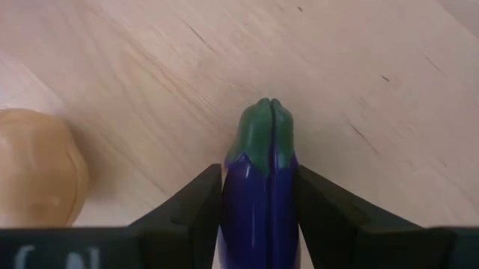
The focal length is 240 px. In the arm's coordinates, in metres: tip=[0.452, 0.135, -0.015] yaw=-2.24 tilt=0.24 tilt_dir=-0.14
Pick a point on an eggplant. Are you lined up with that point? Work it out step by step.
Eggplant: pixel (260, 186)
Spot straight below the gripper: (262, 174)
Gap right in the picture ≈ 0.000 m
Gap up in the picture ≈ 0.004 m
Picture right, in the arm's axes = (cos(yaw), sin(yaw)) = (cos(-2.24), sin(-2.24)) = (-0.620, -0.784)
Picture up, in the arm's axes = (-sin(yaw), cos(yaw)) = (0.784, -0.620)
Move = gap right * picture right + gap up * picture up = 0.000 * (-0.620, -0.784) + 0.004 * (0.784, -0.620) = (0.003, -0.002) m
New position = tip + move = (0.452, 0.135) + (0.003, -0.002) = (0.455, 0.133) m
Length of the move = sqrt(0.003^2 + (-0.002)^2) = 0.004 m
Lined up (within 0.02 m)? 0.004 < 0.02, so yes
